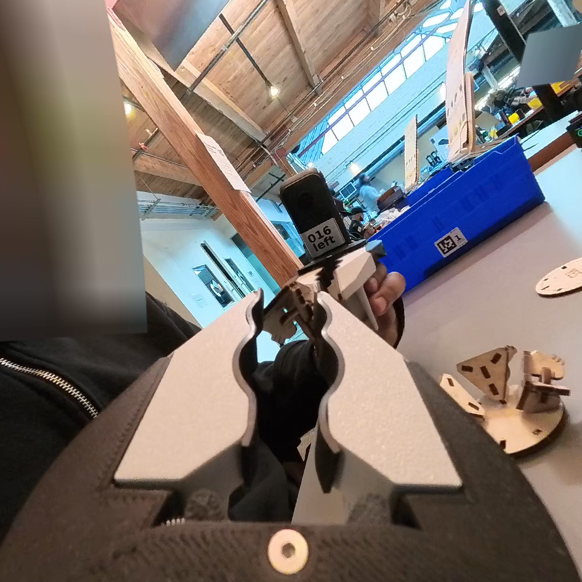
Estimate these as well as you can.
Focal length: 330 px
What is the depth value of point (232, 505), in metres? 0.237
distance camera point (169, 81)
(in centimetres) 366.4
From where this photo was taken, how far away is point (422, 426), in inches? 2.8
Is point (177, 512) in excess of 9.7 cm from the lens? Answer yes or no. no
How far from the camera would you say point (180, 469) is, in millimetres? 62
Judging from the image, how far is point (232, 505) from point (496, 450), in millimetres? 233
